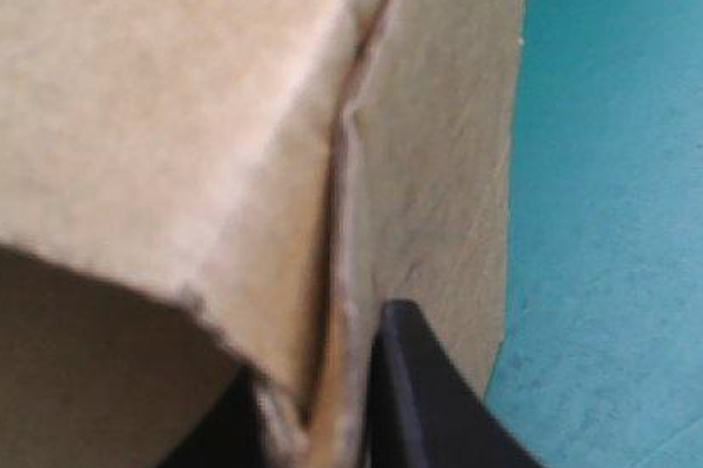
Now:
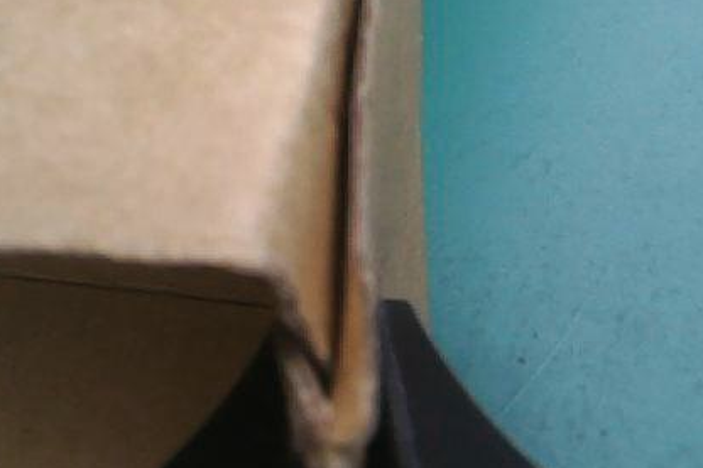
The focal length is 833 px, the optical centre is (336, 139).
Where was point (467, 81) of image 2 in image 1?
[691, 81]
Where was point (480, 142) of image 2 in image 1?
[698, 145]
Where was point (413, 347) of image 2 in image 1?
on the gripper
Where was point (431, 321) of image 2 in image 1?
[612, 316]
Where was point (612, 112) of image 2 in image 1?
out of view
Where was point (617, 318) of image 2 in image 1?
out of view
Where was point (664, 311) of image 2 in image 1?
out of view
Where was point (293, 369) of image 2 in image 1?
on the gripper
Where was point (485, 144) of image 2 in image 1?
out of view
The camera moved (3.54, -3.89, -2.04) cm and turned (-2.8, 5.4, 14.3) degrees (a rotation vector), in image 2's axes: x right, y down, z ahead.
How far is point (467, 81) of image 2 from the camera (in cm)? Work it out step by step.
Match in image 1: (691, 81)
Lens distortion: small
Without the rotation = (691, 81) rotated by (2.8, -5.4, -14.3) degrees = (575, -31)
Parallax in y = -31 - 81 = -112 px
Pixels from centre = -31 - 139 = -170 px
Depth = (focal length * move down - pixels from centre * move ahead) / parallax = (833 * (-3.89) - (-170) * (-2.04)) / (-112) = (-3240.37 - 346.8) / (-112) = -3587.17 / (-112) = 32.0 cm
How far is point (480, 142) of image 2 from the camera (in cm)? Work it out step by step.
Match in image 1: (698, 145)
Lens distortion: small
Without the rotation = (698, 145) rotated by (2.8, -5.4, -14.3) degrees = (596, 28)
Parallax in x = 596 - 480 = 116 px
Pixels from centre = 596 - 336 = 260 px
Depth = (focal length * move right - pixels from centre * move ahead) / parallax = (833 * 3.54 - 260 * (-2.04)) / 116 = (2948.82 - (-530.4)) / 116 = 3479.22 / 116 = 30.0 cm
